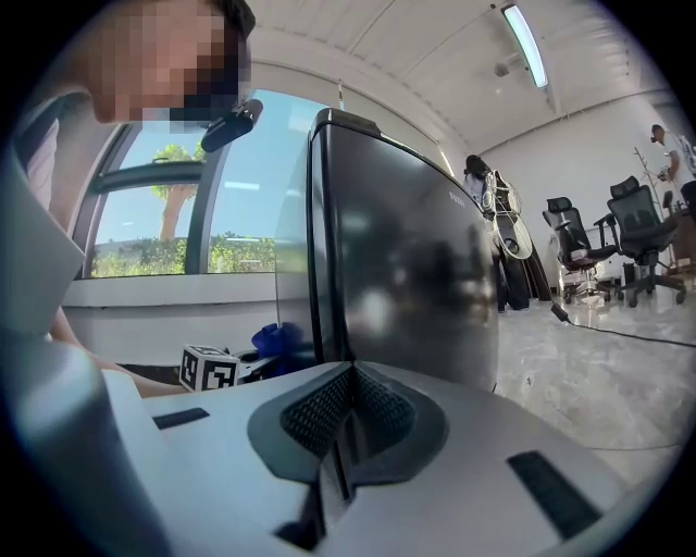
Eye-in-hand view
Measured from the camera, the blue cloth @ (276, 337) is 327 millimeters away.
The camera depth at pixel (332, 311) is 125 millimeters.
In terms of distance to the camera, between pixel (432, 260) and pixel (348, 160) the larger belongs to pixel (432, 260).
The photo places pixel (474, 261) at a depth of 213 millimeters.
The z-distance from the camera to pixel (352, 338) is 125 millimeters.
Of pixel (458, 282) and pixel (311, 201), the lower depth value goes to pixel (311, 201).
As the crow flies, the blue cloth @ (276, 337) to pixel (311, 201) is 298 millimeters.
